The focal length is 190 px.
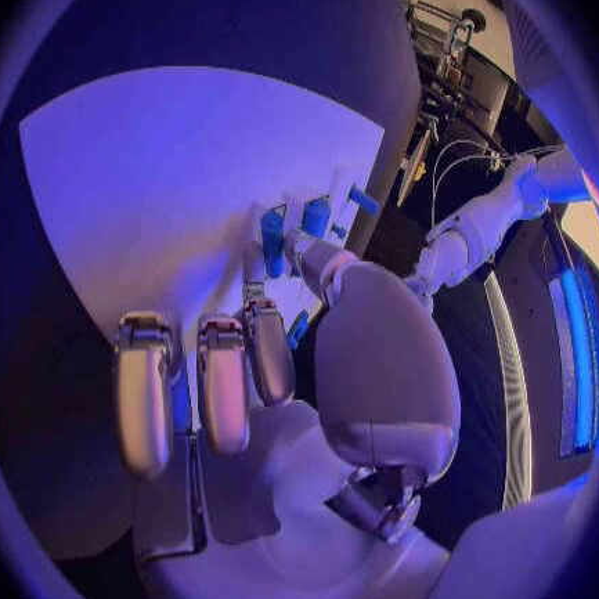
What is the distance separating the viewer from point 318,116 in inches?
4.83

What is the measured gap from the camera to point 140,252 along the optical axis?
0.07 metres

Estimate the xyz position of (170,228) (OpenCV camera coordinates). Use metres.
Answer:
(-0.066, -0.029, 0.079)

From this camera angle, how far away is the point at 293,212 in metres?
0.14

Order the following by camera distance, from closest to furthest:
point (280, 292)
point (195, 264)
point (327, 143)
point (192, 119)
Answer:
point (192, 119)
point (195, 264)
point (327, 143)
point (280, 292)

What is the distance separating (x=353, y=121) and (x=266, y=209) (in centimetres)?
14.2

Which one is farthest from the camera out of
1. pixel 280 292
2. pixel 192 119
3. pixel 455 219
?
pixel 455 219

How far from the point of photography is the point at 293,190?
14.9cm

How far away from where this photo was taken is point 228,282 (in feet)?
0.46

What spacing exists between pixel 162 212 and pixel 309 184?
12.9cm

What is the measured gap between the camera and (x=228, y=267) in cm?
13.2

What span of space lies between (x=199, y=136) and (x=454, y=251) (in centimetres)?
44.1

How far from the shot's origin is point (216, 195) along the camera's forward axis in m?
0.09

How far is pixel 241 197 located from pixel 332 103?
0.11 meters

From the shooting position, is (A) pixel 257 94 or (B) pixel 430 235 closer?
(A) pixel 257 94

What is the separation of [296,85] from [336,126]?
0.07 meters

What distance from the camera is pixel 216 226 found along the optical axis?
0.340 feet

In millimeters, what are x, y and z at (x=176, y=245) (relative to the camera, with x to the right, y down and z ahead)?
(-67, -23, 86)

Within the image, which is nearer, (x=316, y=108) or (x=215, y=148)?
(x=215, y=148)

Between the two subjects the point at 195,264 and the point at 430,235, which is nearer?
the point at 195,264

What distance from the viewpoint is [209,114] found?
0.06 meters

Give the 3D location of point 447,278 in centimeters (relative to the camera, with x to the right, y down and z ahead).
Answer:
(31.8, -3.4, 32.7)

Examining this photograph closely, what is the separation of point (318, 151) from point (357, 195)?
0.351 ft
